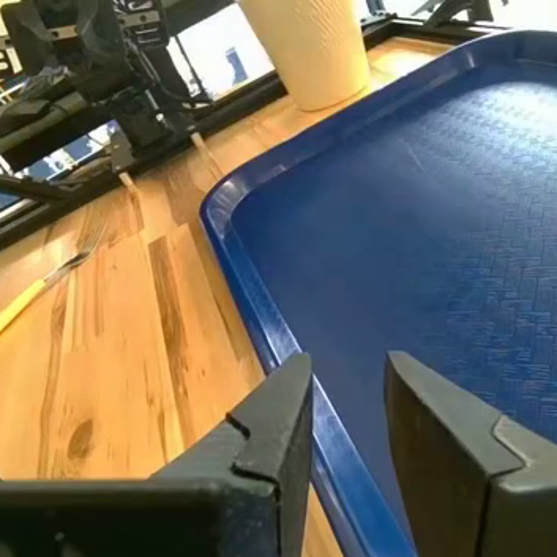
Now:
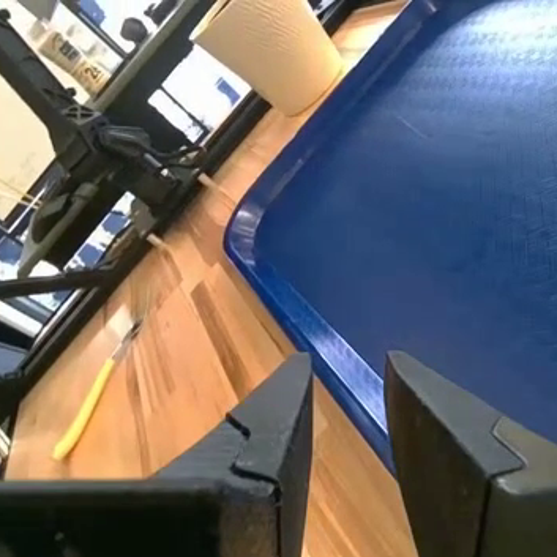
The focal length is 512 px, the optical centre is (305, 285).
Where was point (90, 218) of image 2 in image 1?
[63, 134]
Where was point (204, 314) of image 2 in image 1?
[157, 269]
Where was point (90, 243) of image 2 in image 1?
[48, 159]
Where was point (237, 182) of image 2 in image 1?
[230, 154]
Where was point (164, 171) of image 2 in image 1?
[160, 116]
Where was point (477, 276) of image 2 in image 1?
[442, 323]
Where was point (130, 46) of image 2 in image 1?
out of view
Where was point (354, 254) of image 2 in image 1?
[329, 263]
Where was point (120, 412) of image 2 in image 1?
[36, 338]
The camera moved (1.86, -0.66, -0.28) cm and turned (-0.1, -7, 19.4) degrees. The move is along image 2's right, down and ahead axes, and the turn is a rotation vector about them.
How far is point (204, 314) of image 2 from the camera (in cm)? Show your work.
Match in image 1: (157, 269)
Lens distortion: small
Without the rotation = (157, 269) rotated by (0.1, 7, -19.4) degrees = (224, 307)
Disparity in x = 224 − 204 = 20 px
Pixels from centre = 224 − 305 = -81 px
Depth = (focal length × move right − pixels from centre × move ahead) ÷ disparity = (512 × 1.86 − (-81) × (-0.28)) ÷ 20 = (952.32 − 22.68) ÷ 20 = 929.64 ÷ 20 = 46.5 cm
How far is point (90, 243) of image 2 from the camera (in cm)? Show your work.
Match in image 1: (48, 159)
Lens distortion: small
Without the rotation = (48, 159) rotated by (0.1, 7, -19.4) degrees = (96, 242)
Disparity in x = 96 − 90 = 6 px, too small to triangulate
Estimated depth ≈ 106.0 cm
